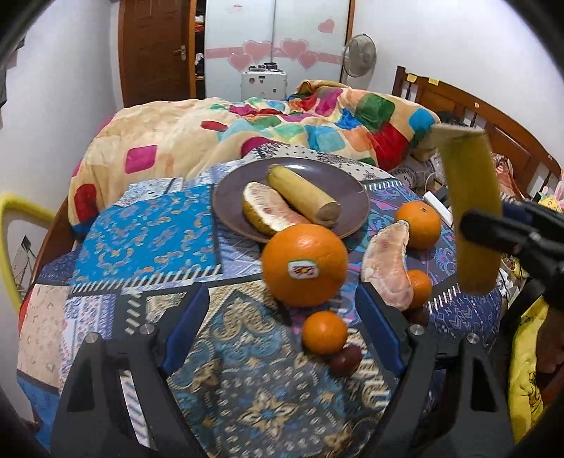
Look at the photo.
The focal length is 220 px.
| the large orange seen at x=304, y=264 range from camera | 14 cm. |
| the bench seen at x=148, y=228 z distance from camera | 23 cm. |
| shallower of the plate seen at x=352, y=187 and the surface at x=355, y=350 | The surface at x=355, y=350. |
